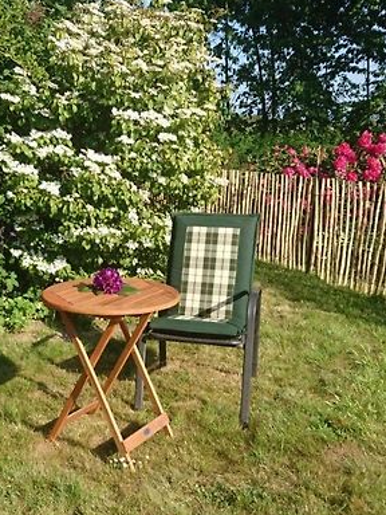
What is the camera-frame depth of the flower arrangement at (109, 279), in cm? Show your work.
Edge pixels: (92, 281), (123, 280)
Physical size parallel to the image plane ≈ 19.0 cm
Size in pixels = √((123 − 92)² + (281 − 280)²) = 31 px
Focal length ≈ 560 px
Depth = focal length × physical size ÷ size in pixels = 560 × 19.0 ÷ 31 = 343.2 cm
